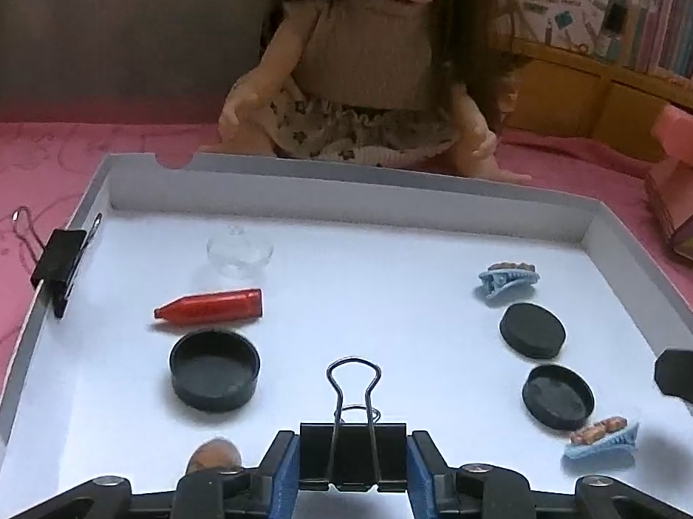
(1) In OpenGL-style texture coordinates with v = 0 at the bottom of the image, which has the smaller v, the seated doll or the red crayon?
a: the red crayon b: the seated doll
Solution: a
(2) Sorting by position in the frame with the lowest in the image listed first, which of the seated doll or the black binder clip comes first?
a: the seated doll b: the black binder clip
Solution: b
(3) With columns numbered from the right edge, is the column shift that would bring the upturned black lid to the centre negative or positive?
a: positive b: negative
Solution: b
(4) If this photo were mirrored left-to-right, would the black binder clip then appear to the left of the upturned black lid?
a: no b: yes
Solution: b
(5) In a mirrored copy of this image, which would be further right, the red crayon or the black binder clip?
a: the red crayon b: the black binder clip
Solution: a
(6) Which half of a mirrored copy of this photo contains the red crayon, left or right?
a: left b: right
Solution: b
